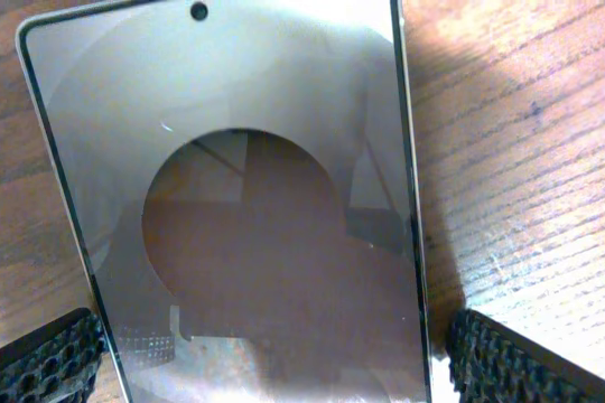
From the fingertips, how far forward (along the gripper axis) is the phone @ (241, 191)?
About 0.008 m along the axis.
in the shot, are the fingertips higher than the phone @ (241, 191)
No.
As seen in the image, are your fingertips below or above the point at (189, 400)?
In the image, the fingertips are above the point at (189, 400).
